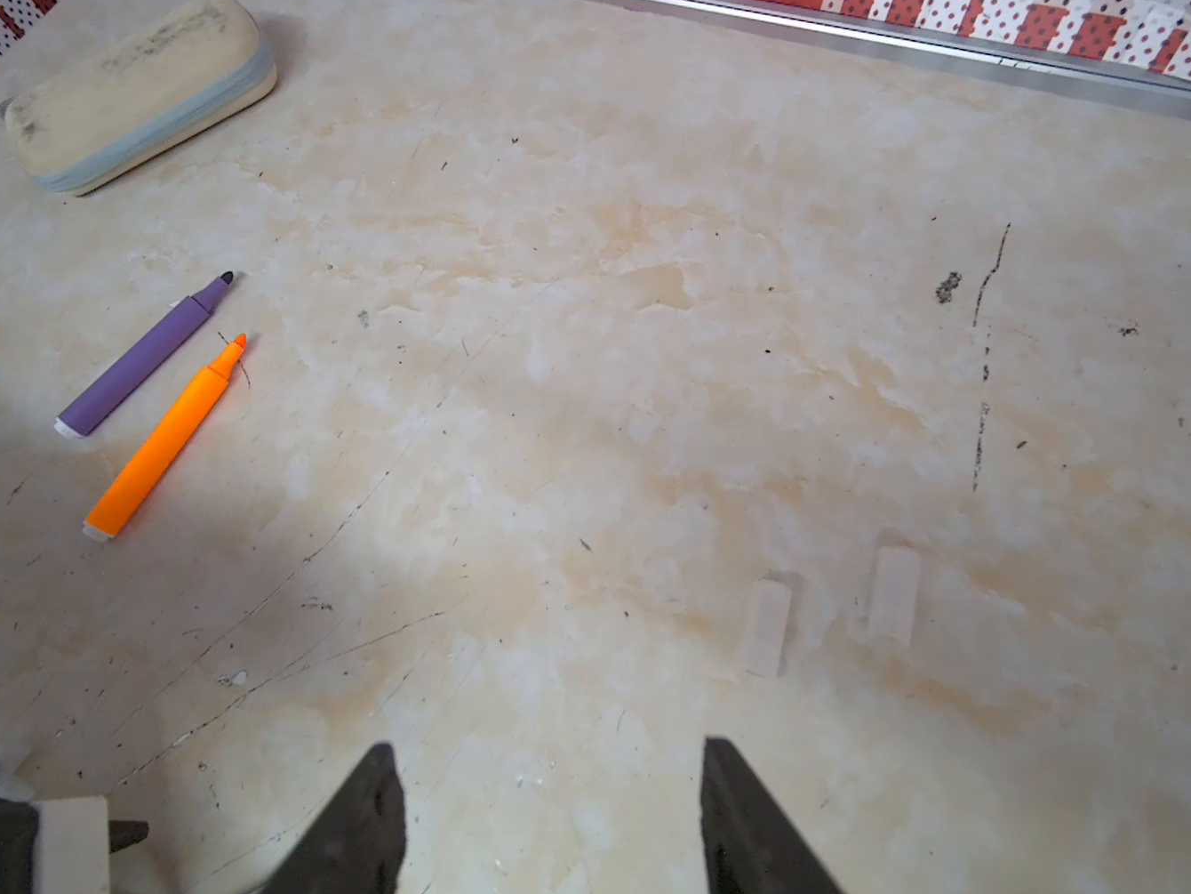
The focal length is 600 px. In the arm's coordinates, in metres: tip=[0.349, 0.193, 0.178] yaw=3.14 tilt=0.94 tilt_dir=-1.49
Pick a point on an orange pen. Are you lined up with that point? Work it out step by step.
Orange pen: at (132, 485)
Going straight down, the gripper lands at: (599, 777)
Offset right in the image ≈ -0.236 m
Offset up in the image ≈ 0.124 m
Image right, in the arm's axes = (cos(yaw), sin(yaw)) = (cos(3.14), sin(3.14)) = (-1.000, 0.002)
Image up, in the arm's axes = (-sin(yaw), cos(yaw)) = (-0.002, -1.000)
Move = offset right × image right + offset up × image up = -0.236 × (-1.000, 0.002) + 0.124 × (-0.002, -1.000) = (0.236, -0.124) m
Target = tip + move = (0.349, 0.193) + (0.236, -0.124) = (0.585, 0.069) m
Distance to move = √(0.236² + (-0.124)²) = 0.267 m
Lined up (within 0.02 m)? 0.267 ≥ 0.02, so no
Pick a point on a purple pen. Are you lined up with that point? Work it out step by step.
Purple pen: at (79, 418)
Going straight down, the gripper lands at: (599, 777)
Offset right in the image ≈ -0.281 m
Offset up in the image ≈ 0.163 m
Image right, in the arm's axes = (cos(yaw), sin(yaw)) = (cos(3.14), sin(3.14)) = (-1.000, 0.002)
Image up, in the arm's axes = (-sin(yaw), cos(yaw)) = (-0.002, -1.000)
Move = offset right × image right + offset up × image up = -0.281 × (-1.000, 0.002) + 0.163 × (-0.002, -1.000) = (0.281, -0.164) m
Target = tip + move = (0.349, 0.193) + (0.281, -0.164) = (0.630, 0.029) m
Distance to move = √(0.281² + (-0.164)²) = 0.325 m
Lined up (within 0.02 m)? 0.325 ≥ 0.02, so no
